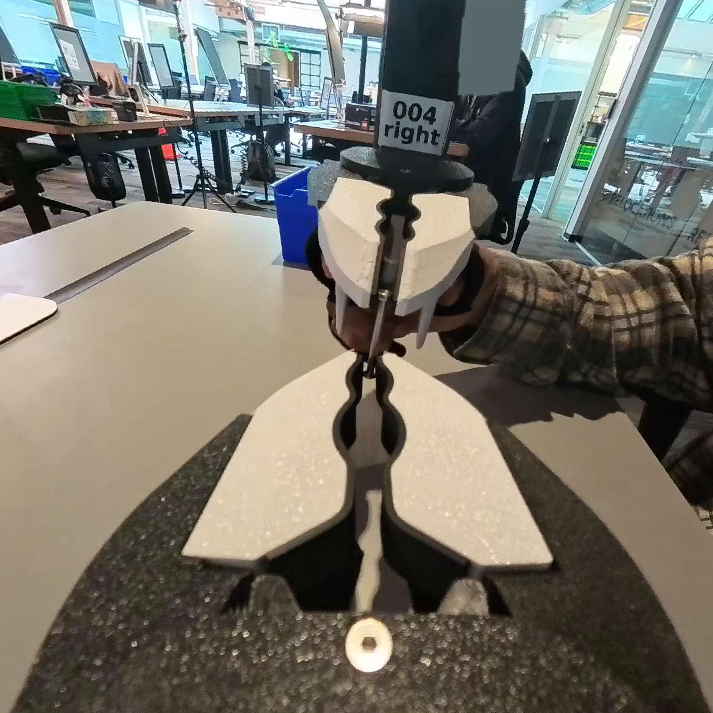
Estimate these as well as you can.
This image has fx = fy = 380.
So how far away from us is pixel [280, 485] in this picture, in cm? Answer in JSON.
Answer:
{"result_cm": 7.5}
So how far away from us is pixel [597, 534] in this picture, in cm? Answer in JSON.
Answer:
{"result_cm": 6.4}
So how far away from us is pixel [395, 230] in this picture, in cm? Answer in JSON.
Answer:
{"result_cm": 18.7}
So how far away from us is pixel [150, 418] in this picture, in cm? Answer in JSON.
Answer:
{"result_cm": 28.5}
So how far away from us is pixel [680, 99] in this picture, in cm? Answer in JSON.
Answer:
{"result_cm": 276.8}
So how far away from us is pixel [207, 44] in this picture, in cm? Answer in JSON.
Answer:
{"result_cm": 387.1}
